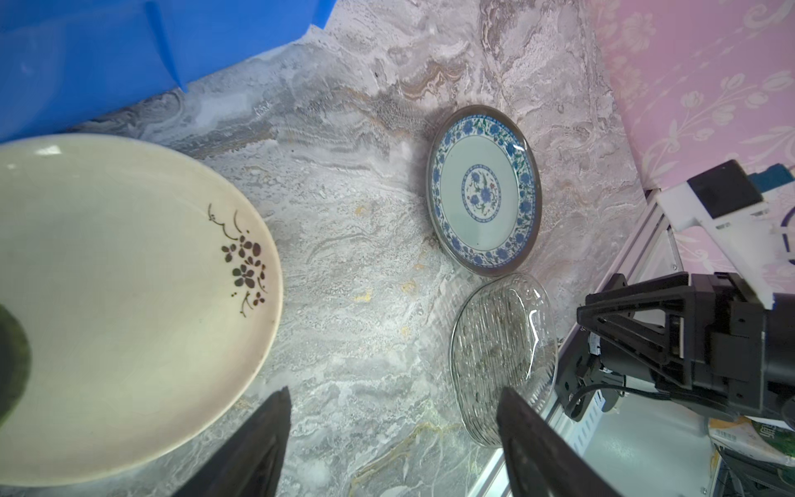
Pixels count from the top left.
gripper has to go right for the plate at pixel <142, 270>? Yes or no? no
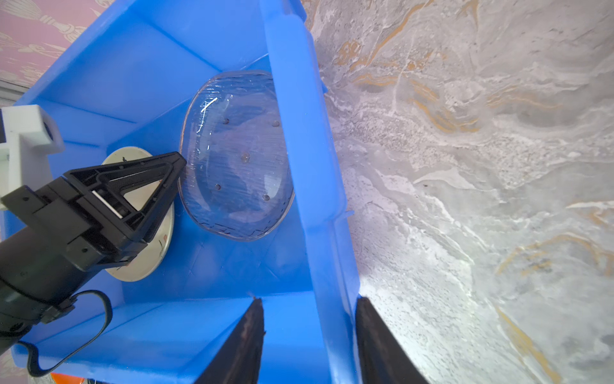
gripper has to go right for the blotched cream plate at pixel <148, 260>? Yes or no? no
